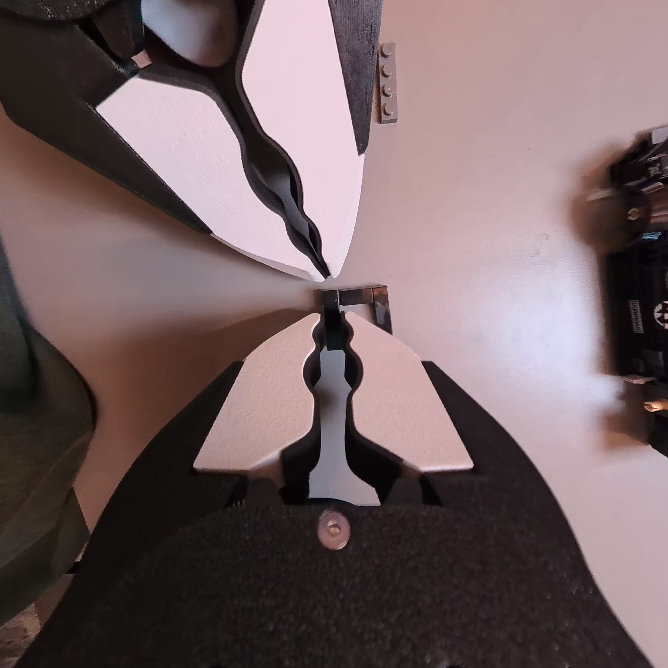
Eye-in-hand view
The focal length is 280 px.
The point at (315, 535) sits 0.05 m from the camera.
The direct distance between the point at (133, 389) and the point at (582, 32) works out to 0.29 m.
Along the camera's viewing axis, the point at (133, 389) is 0.16 m out.
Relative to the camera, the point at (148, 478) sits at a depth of 0.06 m.
